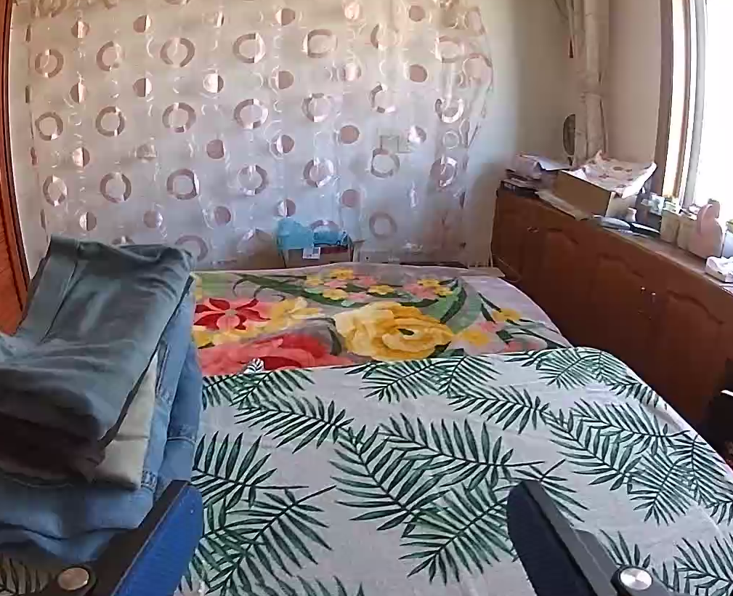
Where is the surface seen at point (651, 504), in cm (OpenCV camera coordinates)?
(24.6, 16.2, 29.5)

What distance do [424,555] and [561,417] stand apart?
22.0cm

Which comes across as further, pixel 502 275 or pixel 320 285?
pixel 502 275

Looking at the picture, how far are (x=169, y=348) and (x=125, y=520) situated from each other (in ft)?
0.493

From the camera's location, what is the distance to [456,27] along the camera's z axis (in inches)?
75.04

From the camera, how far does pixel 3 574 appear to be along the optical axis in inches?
7.50

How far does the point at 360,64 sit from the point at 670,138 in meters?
1.427

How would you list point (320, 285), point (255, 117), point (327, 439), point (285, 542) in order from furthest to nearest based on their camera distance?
point (255, 117)
point (320, 285)
point (327, 439)
point (285, 542)

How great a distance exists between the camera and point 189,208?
1940 millimetres

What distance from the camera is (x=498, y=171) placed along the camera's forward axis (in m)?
2.246

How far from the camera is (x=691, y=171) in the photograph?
159.6 centimetres

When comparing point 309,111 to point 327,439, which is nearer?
point 327,439

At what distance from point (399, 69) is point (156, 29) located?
1120 millimetres

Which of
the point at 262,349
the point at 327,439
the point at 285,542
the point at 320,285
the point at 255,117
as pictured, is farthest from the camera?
the point at 255,117

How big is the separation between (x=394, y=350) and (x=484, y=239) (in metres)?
1.494

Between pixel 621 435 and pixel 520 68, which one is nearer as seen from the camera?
pixel 621 435

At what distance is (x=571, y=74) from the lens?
6.520 feet

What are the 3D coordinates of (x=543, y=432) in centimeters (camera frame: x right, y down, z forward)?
(16.7, 12.0, 38.4)

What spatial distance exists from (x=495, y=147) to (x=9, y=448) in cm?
235.8

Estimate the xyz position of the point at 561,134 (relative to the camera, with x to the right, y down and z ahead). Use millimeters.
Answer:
(1075, -944, 2230)

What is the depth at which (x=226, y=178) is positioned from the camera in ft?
6.373

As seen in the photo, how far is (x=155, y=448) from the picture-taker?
10.40 inches

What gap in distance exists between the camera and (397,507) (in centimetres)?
29.9
